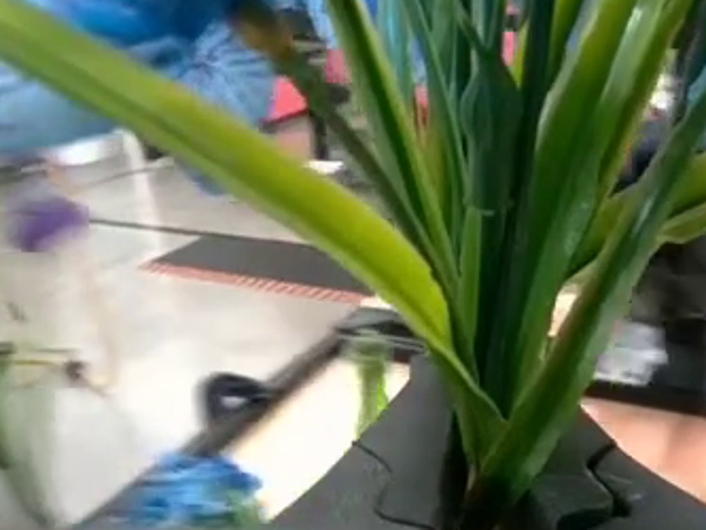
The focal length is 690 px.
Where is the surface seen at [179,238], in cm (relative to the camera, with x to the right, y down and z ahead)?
(-101.9, -15.7, 413.3)

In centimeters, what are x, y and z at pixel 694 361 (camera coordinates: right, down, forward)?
(30.8, 8.7, 59.8)

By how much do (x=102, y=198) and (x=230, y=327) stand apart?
8.715 feet

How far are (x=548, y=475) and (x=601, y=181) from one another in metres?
0.04

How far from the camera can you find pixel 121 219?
462.2 centimetres

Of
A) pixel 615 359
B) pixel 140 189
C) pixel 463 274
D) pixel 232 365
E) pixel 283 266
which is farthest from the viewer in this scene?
pixel 140 189

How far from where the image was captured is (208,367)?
8.691ft

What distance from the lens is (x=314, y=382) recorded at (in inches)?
28.78

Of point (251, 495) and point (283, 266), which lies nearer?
point (251, 495)

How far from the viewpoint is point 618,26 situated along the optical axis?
0.251ft

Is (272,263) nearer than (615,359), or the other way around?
(615,359)

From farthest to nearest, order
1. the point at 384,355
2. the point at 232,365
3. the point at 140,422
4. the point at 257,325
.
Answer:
the point at 257,325 > the point at 232,365 > the point at 140,422 > the point at 384,355

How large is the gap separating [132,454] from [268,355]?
2.209 feet

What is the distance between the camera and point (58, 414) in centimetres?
245.4

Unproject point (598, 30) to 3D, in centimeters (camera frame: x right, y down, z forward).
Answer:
(2.8, -2.7, 7.7)

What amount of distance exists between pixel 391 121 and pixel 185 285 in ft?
11.44

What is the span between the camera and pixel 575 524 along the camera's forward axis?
2.32 inches

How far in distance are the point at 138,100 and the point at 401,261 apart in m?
0.03

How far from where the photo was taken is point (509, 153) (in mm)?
81

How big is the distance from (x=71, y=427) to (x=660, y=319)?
7.221 ft

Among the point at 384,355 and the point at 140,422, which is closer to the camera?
the point at 384,355

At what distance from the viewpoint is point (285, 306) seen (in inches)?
122.50

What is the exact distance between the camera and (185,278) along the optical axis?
3.56m
